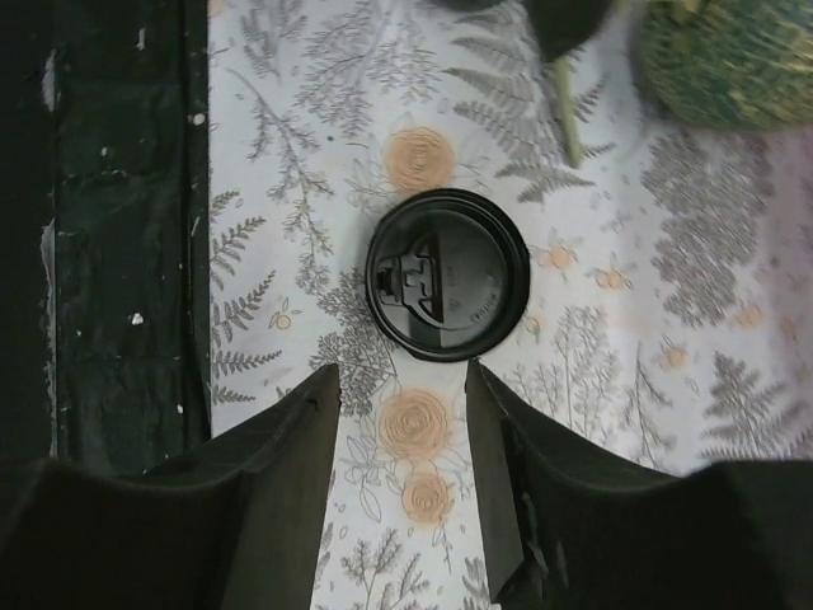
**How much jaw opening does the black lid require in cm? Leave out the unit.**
9

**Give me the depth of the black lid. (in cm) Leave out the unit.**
28

